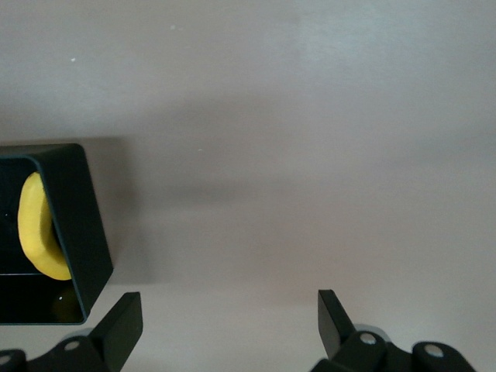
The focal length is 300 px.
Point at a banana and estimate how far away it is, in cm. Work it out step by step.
Pixel: (35, 228)
Edge pixels: (23, 185), (51, 278)
Apparent size = sqrt((51 - 23)**2 + (278 - 185)**2) = 97 px
Actual size ~ 15.0 cm
Distance from the camera = focal length * actual size / apparent size = 300 * 15.0 / 97 = 46.4 cm
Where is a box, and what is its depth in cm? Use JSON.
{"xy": [74, 225], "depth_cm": 38.8}
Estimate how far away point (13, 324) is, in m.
0.42
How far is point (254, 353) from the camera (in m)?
0.55
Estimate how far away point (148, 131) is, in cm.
41.0
